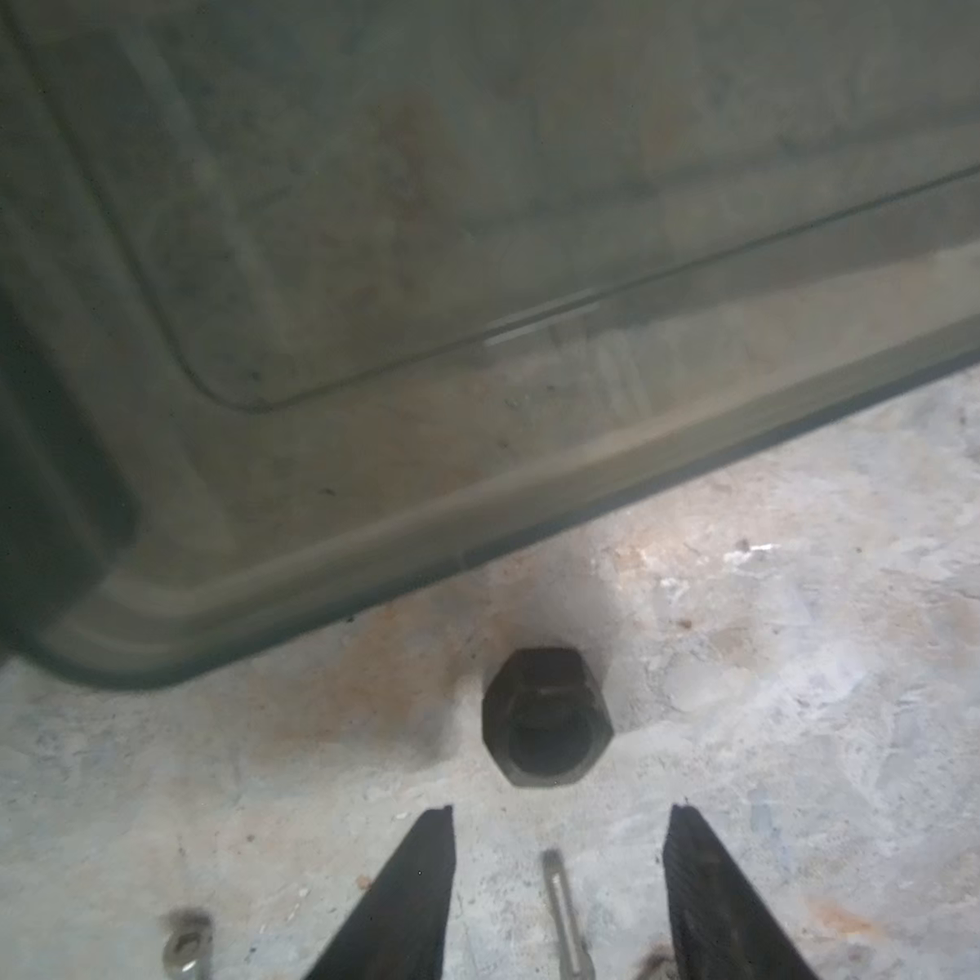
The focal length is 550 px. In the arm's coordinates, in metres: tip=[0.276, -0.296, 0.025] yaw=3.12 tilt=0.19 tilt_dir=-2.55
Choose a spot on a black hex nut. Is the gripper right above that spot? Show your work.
Black hex nut: at (546, 716)
Where the gripper would land: (558, 803)
Gap right in the picture ≈ -0.002 m
Gap up in the picture ≈ 0.017 m
Picture right, in the arm's axes = (cos(yaw), sin(yaw)) = (cos(3.12), sin(3.12)) = (-1.000, 0.022)
Picture up, in the arm's axes = (-sin(yaw), cos(yaw)) = (-0.022, -1.000)
Move = gap right * picture right + gap up * picture up = -0.002 * (-1.000, 0.022) + 0.017 * (-0.022, -1.000) = (0.002, -0.017) m
Goal = tip + move = (0.276, -0.296) + (0.002, -0.017) = (0.278, -0.313) m
Length of the move = sqrt(0.002^2 + (-0.017)^2) = 0.017 m
Lined up (within 0.02 m)? 0.017 < 0.02, so yes
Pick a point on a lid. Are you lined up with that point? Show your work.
Lid: at (355, 287)
Where the gripper would land: (558, 803)
Gap right in the picture ≈ -0.027 m
Gap up in the picture ≈ 0.081 m
Picture right, in the arm's axes = (cos(yaw), sin(yaw)) = (cos(3.12), sin(3.12)) = (-1.000, 0.022)
Picture up, in the arm's axes = (-sin(yaw), cos(yaw)) = (-0.022, -1.000)
Move = gap right * picture right + gap up * picture up = -0.027 * (-1.000, 0.022) + 0.081 * (-0.022, -1.000) = (0.025, -0.082) m
Goal = tip + move = (0.276, -0.296) + (0.025, -0.082) = (0.301, -0.378) m
Length of the move = sqrt(0.025^2 + (-0.082)^2) = 0.086 m
Lined up (within 0.02 m)? 0.086 >= 0.02, so no
